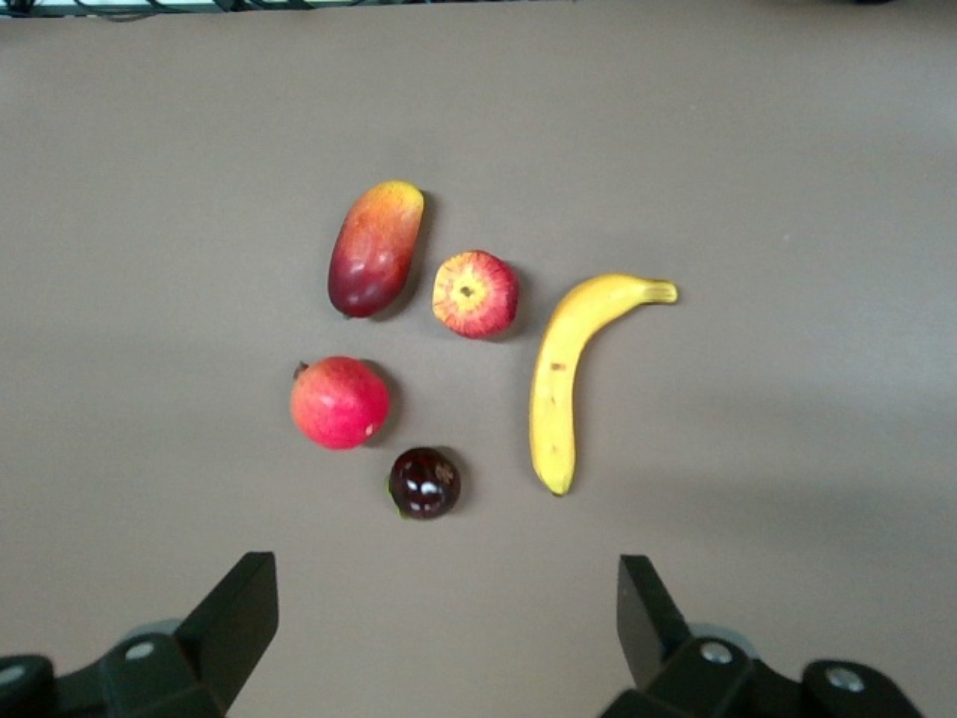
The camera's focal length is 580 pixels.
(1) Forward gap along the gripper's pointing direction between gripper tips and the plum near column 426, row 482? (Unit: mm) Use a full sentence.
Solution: The axial distance from the jaws to the plum near column 426, row 482 is 299 mm.
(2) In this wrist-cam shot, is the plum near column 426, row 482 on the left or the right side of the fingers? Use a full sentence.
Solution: Aligning the TCP with the plum near column 426, row 482 requires a shift to the left.
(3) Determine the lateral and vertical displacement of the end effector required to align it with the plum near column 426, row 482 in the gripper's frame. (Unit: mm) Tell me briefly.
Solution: Go 36 mm left and 58 mm down.
